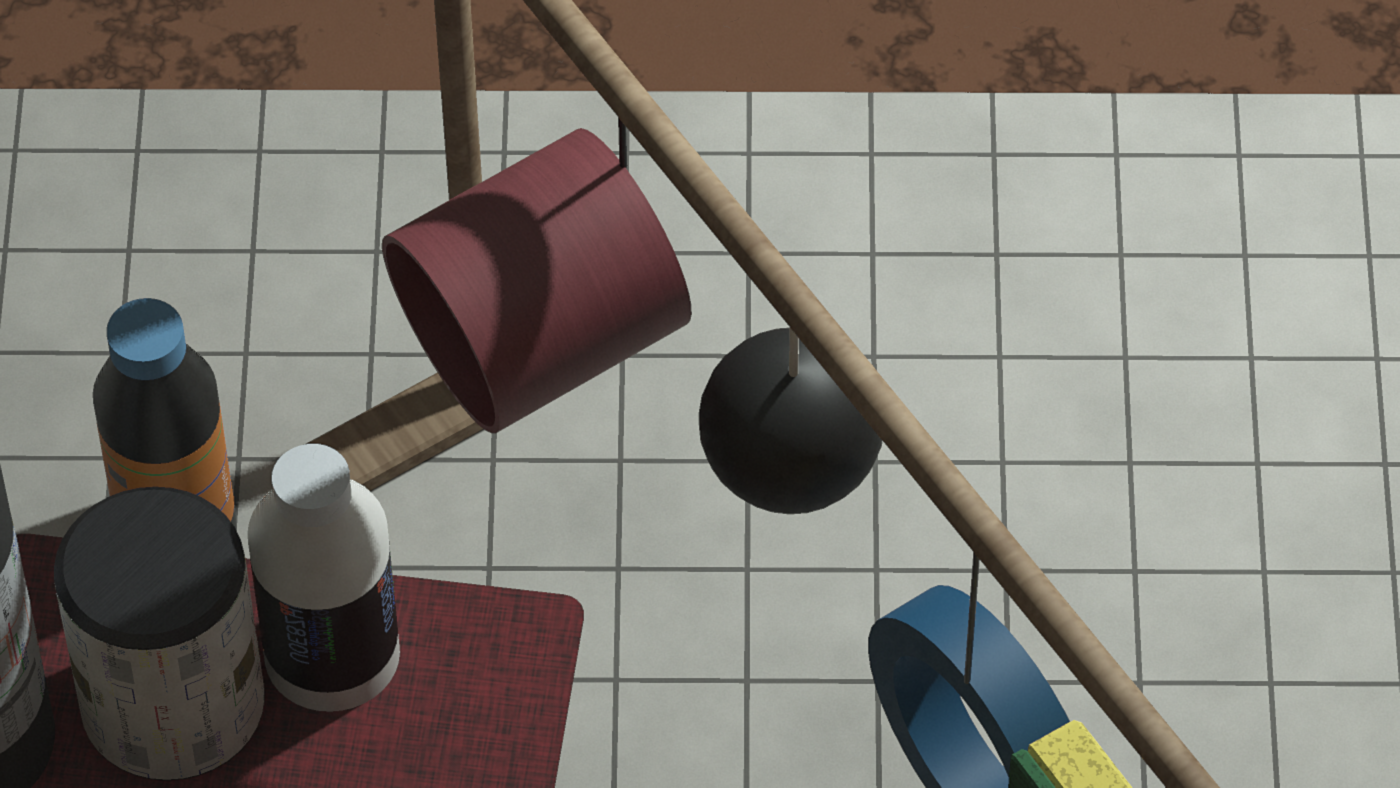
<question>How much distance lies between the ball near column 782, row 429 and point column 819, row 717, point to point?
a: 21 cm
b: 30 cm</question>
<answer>b</answer>
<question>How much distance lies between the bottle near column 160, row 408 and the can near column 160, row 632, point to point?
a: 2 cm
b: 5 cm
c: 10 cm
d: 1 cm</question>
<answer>c</answer>
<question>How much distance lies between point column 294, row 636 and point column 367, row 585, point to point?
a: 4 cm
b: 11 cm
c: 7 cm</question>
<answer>a</answer>
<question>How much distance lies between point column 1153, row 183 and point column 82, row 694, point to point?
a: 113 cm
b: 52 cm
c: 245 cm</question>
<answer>b</answer>
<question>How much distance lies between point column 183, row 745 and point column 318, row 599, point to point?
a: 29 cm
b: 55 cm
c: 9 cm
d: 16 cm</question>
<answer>c</answer>
